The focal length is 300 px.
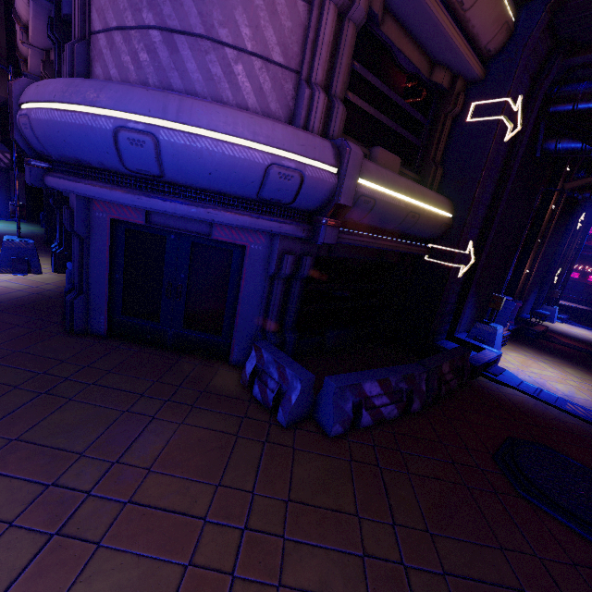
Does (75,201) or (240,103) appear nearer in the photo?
(240,103)

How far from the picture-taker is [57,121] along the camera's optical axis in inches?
168

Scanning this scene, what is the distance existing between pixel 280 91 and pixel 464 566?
709 cm

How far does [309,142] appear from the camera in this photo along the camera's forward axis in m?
4.64

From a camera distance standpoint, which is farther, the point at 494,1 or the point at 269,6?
the point at 494,1

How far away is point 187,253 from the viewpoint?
6.08 metres

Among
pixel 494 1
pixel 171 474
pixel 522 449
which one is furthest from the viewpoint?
pixel 494 1

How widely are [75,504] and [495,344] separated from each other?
11798 millimetres

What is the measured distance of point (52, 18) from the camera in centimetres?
821

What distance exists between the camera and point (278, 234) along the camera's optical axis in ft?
17.3

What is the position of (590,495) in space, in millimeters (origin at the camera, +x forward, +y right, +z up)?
(4625, 4603, -3115)

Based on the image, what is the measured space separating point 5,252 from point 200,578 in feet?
35.8

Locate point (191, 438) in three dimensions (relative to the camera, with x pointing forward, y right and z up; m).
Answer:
(4.30, -1.53, -2.08)

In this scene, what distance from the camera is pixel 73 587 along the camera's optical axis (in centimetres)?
252

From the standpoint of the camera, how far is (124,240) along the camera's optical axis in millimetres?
6129

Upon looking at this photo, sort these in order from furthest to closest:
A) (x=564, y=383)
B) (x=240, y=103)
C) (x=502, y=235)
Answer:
(x=502, y=235) → (x=564, y=383) → (x=240, y=103)

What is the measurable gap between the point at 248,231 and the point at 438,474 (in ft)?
17.2

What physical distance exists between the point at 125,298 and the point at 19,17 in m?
13.0

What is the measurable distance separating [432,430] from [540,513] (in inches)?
69.0

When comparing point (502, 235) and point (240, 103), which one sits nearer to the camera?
point (240, 103)

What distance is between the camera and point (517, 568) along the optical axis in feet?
11.2

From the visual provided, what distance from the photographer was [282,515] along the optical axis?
11.4ft

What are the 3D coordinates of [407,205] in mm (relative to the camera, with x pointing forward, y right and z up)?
(6695, 2521, 2040)
